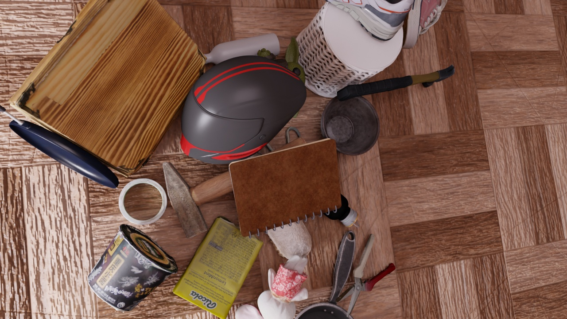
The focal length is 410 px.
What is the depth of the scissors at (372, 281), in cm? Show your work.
Opposite edges: (347, 313), (394, 265)
Physical span parallel to the image plane ≈ 15.5 cm
Span in the image = √((394 − 347)² + (313 − 265)²) = 67 px
Depth = focal length × physical span ÷ span in the image = 410 × 15.5 ÷ 67 = 94.9 cm
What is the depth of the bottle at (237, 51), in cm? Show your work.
Opposite edges: (204, 55), (279, 43)
Physical span parallel to the image plane ≈ 16.9 cm
Span in the image = √((279 − 204)² + (55 − 43)²) = 76 px
Depth = focal length × physical span ÷ span in the image = 410 × 16.9 ÷ 76 = 91.2 cm
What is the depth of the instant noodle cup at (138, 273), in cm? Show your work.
Opposite edges: (154, 241), (102, 300)
Physical span parallel to the image plane ≈ 14.7 cm
Span in the image = √((154 − 102)² + (300 − 241)²) = 79 px
Depth = focal length × physical span ÷ span in the image = 410 × 14.7 ÷ 79 = 76.3 cm
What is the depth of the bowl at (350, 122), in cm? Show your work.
Opposite edges: (320, 126), (379, 126)
Physical span parallel to the image plane ≈ 13.9 cm
Span in the image = 379 − 320 = 59 px
Depth = focal length × physical span ÷ span in the image = 410 × 13.9 ÷ 59 = 96.6 cm
